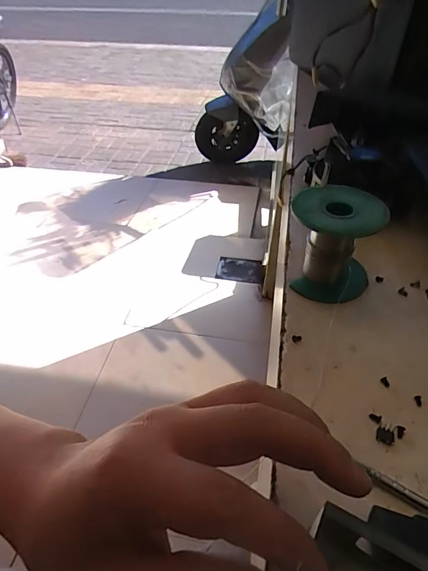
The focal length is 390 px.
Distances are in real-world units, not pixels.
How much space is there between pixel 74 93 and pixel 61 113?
1.028ft

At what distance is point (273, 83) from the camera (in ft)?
5.081

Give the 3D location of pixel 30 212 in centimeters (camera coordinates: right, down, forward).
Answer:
(-77.4, -30.6, 161.9)

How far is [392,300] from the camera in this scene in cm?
30.6

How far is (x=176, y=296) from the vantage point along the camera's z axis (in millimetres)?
1465

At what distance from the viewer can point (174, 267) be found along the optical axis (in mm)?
1498

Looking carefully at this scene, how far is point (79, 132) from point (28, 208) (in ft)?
2.628

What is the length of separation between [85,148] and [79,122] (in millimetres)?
232

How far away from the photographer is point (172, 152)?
210.9 cm

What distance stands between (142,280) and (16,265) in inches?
18.12

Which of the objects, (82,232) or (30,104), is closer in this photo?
(82,232)

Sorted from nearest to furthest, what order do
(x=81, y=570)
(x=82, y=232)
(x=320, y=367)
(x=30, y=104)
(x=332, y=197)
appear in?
(x=81, y=570) < (x=320, y=367) < (x=332, y=197) < (x=82, y=232) < (x=30, y=104)

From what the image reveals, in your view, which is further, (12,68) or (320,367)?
(12,68)

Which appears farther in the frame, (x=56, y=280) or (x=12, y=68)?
(x=12, y=68)

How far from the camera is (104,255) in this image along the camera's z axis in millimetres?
1495

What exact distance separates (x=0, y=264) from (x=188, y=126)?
144.4cm

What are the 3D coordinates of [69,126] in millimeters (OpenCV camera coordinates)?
(-838, -923, 2241)

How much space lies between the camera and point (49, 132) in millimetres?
2186

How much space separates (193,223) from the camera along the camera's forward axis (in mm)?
1682

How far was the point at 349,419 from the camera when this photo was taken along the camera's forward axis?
233 millimetres

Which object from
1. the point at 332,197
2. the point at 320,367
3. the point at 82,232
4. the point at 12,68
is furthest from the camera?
the point at 12,68

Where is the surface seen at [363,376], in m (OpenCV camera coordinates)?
(0.099, 0.060, 0.254)

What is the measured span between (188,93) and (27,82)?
40.16 inches
